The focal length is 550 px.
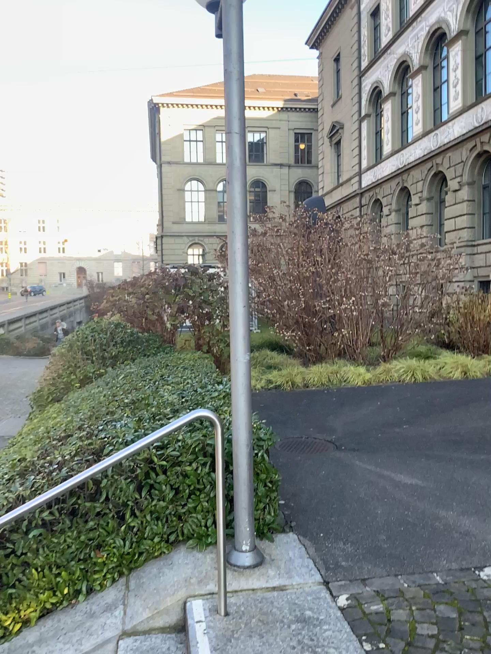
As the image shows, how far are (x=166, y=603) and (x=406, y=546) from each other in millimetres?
1393

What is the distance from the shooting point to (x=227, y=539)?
325cm

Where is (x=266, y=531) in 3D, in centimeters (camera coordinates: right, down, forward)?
(13, 129, 334)

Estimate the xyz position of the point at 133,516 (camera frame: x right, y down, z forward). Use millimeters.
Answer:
(-703, 1238, 3457)

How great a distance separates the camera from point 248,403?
3053 millimetres

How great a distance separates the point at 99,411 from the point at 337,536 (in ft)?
7.49

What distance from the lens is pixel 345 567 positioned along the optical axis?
2959 mm

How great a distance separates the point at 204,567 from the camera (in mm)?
2982

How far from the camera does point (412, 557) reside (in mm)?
3041

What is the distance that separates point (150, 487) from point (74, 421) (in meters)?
1.45

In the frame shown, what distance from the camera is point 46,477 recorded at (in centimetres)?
367

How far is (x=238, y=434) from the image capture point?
3.02 metres

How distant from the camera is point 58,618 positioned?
10.1 feet

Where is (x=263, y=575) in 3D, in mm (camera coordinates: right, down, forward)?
(100, 1350, 2900)

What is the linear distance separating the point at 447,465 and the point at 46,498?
3.46 metres

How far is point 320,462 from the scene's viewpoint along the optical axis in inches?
193
